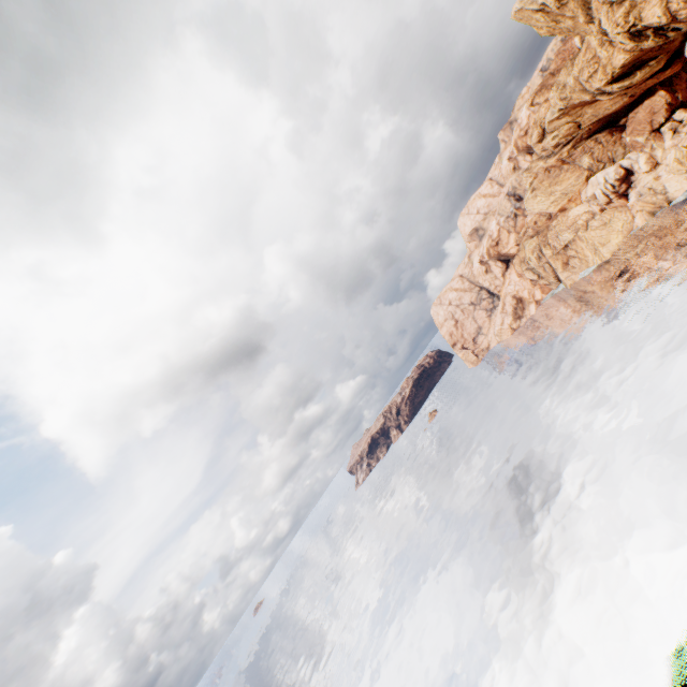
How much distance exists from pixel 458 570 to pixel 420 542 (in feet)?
72.0

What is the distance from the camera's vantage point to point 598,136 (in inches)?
3083

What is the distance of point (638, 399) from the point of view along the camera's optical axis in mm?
43781

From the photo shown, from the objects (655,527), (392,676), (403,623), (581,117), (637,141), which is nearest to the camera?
(655,527)

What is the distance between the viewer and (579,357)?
64.5 metres

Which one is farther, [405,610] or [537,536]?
[405,610]

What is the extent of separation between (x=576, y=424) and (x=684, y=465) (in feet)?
64.0

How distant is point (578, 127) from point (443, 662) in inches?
4117

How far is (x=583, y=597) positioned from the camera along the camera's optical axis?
110 ft

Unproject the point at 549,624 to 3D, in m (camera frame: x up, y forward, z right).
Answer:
(-28.63, 35.03, 20.96)

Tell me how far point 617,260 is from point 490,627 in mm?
77139

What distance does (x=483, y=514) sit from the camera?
5984 centimetres

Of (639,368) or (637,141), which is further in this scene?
(637,141)

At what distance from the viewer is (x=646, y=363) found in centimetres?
4662

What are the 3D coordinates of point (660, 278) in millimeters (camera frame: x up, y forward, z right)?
(10717, 56688, 52347)

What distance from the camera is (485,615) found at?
144 ft

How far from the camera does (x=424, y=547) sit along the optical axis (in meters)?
72.6

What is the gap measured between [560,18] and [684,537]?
71713 mm

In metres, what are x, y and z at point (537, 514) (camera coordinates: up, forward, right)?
(-23.54, 47.22, 26.63)

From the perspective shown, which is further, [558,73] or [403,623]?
[558,73]

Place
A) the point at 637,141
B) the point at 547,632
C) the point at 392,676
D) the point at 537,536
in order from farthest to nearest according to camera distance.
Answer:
the point at 637,141
the point at 392,676
the point at 537,536
the point at 547,632

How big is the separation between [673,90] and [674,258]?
39241 millimetres

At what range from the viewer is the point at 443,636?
160ft
